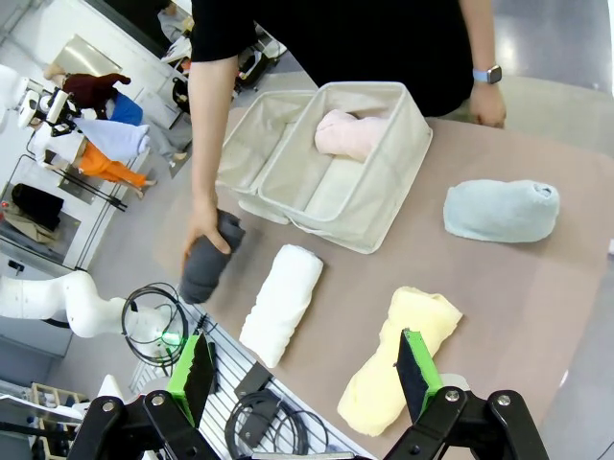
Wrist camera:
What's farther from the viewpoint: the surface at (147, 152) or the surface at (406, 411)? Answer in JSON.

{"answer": "surface at (147, 152)"}

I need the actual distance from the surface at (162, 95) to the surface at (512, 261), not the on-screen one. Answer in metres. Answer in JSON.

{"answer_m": 4.31}

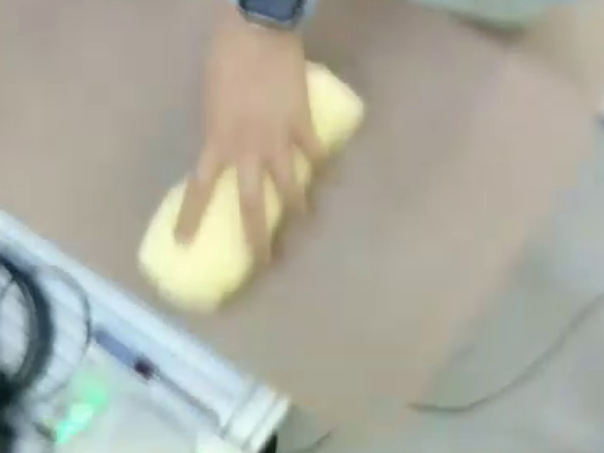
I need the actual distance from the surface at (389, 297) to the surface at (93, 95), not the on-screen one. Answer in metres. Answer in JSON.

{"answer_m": 0.33}

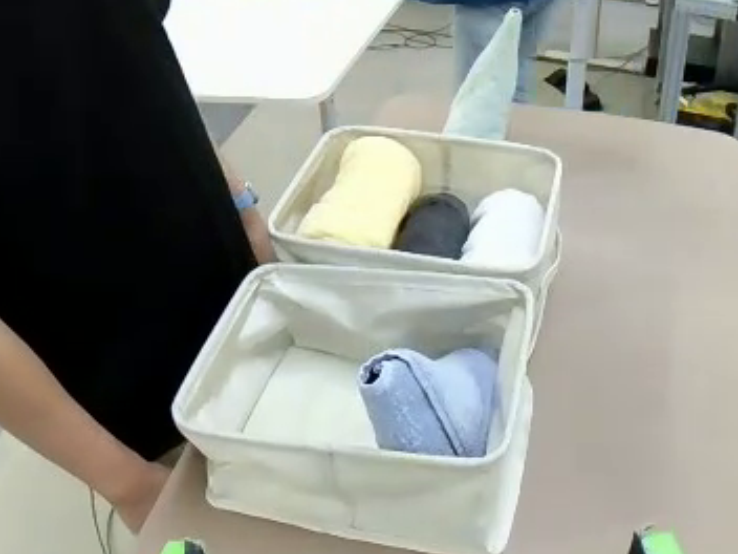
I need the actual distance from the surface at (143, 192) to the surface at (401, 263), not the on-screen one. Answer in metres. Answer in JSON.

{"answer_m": 0.26}

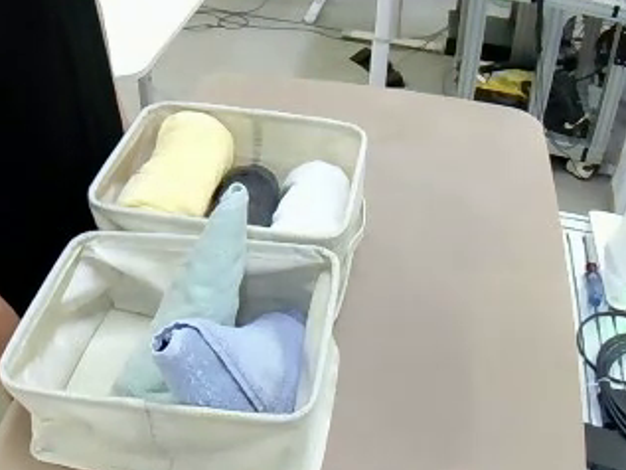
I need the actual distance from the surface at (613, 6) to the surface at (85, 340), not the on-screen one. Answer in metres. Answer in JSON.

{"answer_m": 1.92}

